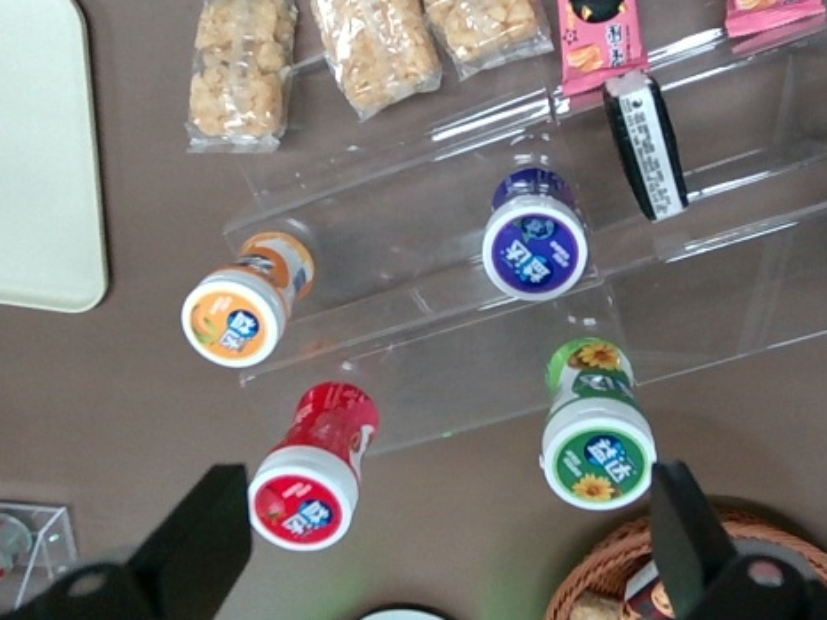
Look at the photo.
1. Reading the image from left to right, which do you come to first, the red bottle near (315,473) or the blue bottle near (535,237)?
The red bottle
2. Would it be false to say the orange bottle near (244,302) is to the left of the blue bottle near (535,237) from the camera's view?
No
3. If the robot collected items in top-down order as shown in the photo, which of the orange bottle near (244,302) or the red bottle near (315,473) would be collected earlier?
The orange bottle
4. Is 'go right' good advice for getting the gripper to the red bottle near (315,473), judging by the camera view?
No
